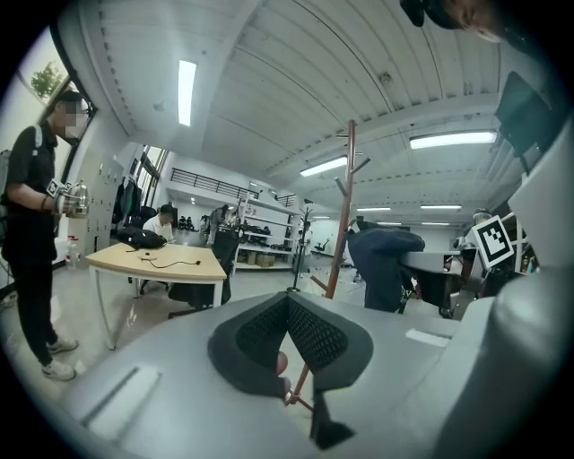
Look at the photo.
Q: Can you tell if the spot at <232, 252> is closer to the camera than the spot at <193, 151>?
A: yep
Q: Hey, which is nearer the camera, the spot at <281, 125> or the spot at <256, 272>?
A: spot at <281, 125>
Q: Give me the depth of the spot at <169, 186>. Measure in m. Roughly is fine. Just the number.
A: 5.1
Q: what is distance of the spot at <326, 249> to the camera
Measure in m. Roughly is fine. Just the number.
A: 6.4
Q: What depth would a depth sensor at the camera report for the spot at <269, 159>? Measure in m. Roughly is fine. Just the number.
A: 3.1
